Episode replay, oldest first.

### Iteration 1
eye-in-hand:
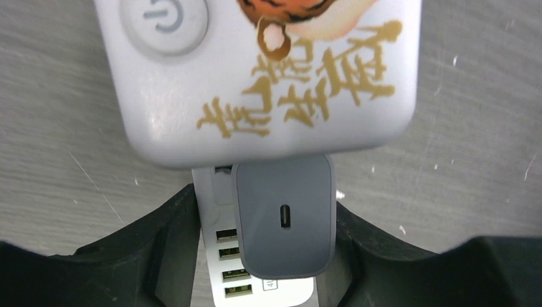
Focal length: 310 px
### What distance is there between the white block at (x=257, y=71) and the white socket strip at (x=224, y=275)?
0.102 m

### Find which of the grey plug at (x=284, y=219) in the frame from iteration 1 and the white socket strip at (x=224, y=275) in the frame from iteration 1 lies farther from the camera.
the white socket strip


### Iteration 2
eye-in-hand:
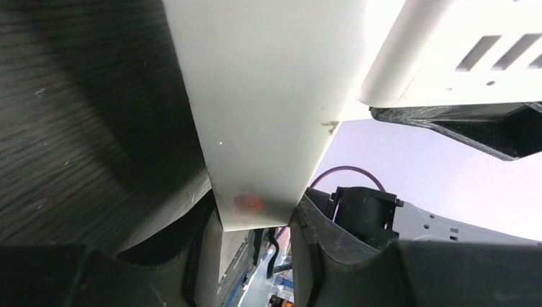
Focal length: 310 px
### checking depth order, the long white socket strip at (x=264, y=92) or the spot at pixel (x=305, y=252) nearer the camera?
the long white socket strip at (x=264, y=92)


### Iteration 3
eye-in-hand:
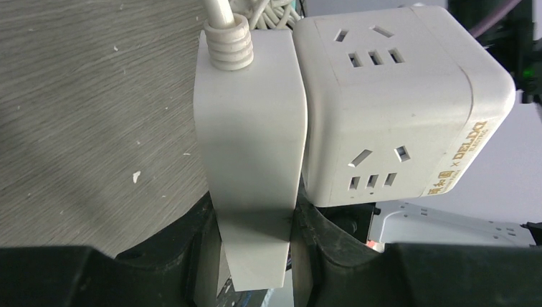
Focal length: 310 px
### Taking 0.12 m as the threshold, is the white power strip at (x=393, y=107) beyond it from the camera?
no

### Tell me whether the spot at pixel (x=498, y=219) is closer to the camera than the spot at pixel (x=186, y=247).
no


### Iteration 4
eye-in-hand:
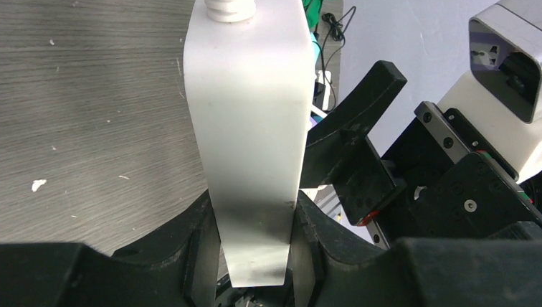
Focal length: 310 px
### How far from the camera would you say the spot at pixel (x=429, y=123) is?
0.177 m

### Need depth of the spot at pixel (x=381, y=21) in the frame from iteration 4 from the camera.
0.566 m

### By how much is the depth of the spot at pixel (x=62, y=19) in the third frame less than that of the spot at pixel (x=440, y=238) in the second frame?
0.173 m

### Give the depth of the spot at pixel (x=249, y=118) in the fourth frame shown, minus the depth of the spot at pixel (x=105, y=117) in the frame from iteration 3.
-0.138 m

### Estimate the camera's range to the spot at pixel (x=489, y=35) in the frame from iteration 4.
0.134 m

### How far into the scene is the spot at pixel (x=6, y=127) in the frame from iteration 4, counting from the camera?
0.191 m

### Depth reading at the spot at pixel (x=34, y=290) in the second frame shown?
0.030 m

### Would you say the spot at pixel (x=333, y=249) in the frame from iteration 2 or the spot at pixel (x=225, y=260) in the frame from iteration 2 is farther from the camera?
the spot at pixel (x=225, y=260) in the frame from iteration 2

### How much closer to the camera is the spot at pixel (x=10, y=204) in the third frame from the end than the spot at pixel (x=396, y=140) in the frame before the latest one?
0.032 m

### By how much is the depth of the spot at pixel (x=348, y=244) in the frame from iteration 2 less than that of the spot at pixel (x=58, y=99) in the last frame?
0.131 m

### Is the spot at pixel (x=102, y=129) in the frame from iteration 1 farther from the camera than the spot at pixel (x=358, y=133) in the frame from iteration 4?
no

